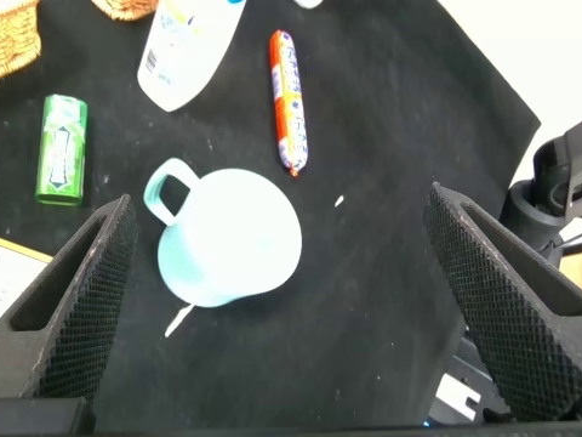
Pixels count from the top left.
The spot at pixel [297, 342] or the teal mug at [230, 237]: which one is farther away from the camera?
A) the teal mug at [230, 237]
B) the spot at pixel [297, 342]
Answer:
B
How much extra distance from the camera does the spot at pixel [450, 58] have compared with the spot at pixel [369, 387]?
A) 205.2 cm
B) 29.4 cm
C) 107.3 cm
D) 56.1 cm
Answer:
B
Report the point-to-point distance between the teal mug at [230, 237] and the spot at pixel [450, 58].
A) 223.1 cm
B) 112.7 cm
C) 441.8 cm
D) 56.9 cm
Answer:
D
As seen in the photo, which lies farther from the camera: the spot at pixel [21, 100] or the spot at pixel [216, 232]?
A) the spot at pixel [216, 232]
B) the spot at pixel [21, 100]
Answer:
B
